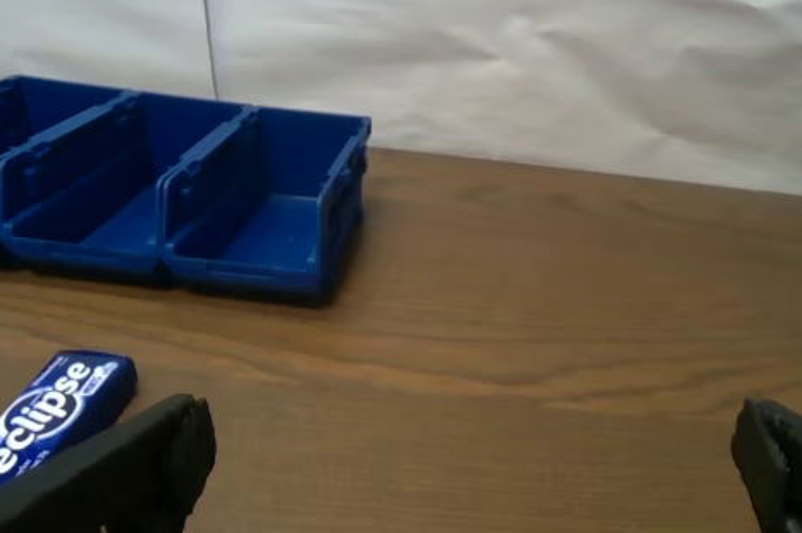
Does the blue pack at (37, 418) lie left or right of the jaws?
Left.

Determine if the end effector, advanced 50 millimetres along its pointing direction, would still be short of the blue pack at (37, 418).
Yes.

